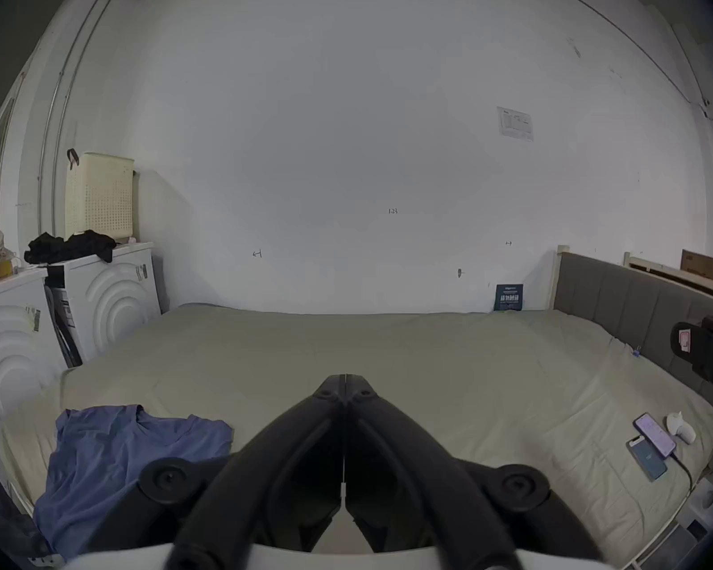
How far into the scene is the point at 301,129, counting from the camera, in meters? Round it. 1.00
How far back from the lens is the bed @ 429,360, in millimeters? 742
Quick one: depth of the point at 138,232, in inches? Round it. 44
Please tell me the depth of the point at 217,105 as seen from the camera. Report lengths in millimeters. 947
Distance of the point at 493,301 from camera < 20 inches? No
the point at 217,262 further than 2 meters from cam No
